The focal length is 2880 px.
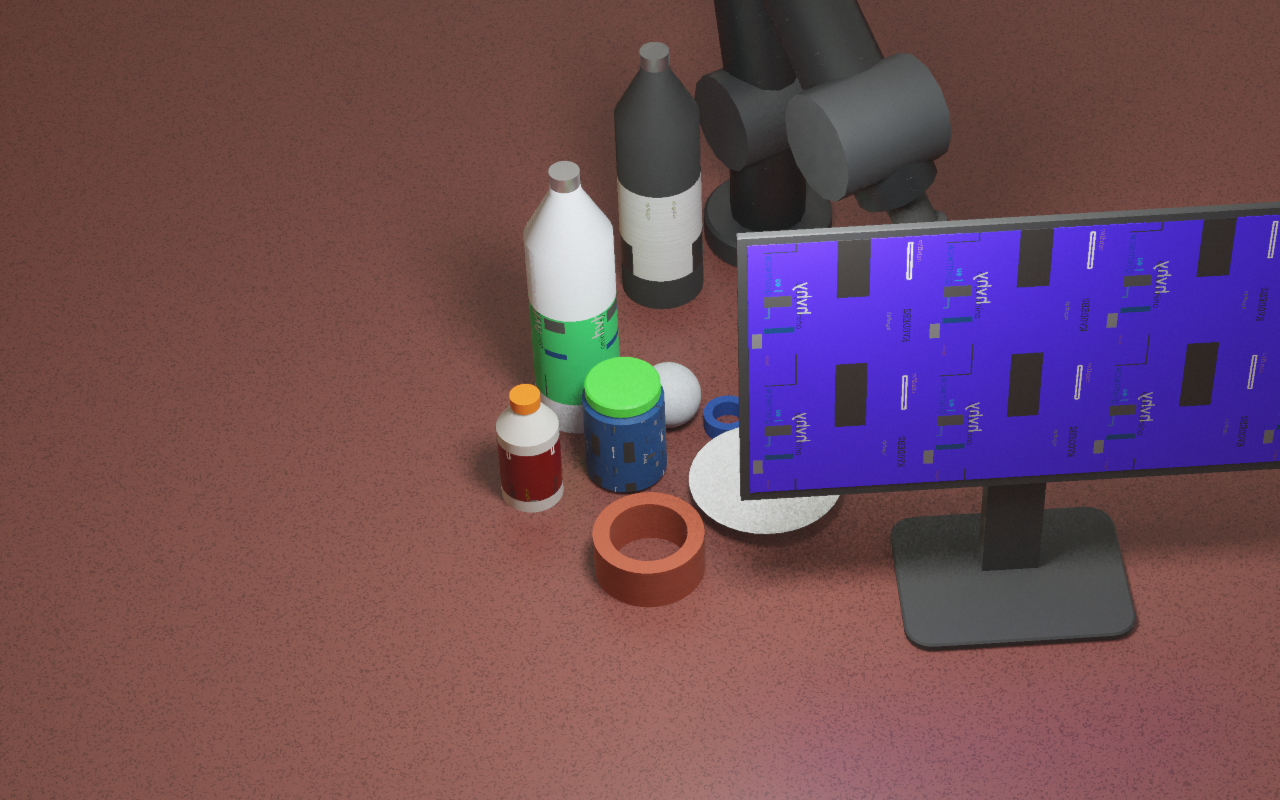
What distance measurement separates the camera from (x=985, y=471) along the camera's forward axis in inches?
105.17

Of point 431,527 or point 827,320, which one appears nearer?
point 827,320

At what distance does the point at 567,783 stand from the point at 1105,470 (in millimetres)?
577

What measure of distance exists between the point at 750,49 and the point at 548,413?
0.45 meters

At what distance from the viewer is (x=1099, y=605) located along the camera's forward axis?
2744 mm

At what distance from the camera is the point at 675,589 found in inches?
108.91

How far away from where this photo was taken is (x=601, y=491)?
9.481 feet

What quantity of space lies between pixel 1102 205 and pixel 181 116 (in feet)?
3.50

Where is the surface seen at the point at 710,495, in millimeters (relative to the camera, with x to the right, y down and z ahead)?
(70, 95, 2864)

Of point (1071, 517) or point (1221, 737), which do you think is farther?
point (1071, 517)

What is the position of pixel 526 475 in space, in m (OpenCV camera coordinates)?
(-0.112, 0.074, 2.835)

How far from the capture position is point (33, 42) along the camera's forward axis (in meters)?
3.47

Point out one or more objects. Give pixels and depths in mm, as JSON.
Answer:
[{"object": "jar", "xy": [624, 424], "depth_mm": 2814}]

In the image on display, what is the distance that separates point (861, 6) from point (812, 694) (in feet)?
3.55

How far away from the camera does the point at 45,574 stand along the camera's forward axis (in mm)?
2833

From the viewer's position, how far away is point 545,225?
9.145 ft

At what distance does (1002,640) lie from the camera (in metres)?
2.72

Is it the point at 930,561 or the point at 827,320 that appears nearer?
the point at 827,320
